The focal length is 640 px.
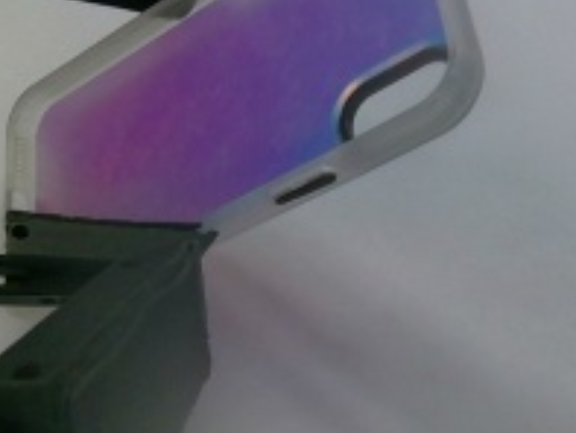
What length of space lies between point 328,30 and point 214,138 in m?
0.038

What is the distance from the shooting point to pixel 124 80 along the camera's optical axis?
0.634ft

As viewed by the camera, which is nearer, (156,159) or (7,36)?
(156,159)

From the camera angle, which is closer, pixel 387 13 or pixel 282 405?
pixel 387 13

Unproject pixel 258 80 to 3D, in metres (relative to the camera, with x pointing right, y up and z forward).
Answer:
(-0.006, 0.032, 0.157)

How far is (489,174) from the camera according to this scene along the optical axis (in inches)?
9.91

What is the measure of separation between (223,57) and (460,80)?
7.2 centimetres

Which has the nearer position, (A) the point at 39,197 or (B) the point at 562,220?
(A) the point at 39,197

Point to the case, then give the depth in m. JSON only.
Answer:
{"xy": [238, 83], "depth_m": 0.161}

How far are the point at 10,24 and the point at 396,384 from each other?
0.973ft

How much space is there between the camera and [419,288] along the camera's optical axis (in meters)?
0.222

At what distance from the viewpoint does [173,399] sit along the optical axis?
0.279ft

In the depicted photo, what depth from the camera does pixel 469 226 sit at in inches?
9.30

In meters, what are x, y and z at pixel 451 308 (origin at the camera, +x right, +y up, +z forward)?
(0.057, -0.032, 0.214)

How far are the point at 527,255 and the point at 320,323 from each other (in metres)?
0.080

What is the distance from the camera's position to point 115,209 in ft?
0.585

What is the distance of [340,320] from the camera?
21.9cm

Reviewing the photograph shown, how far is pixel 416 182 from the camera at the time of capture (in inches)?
10.03
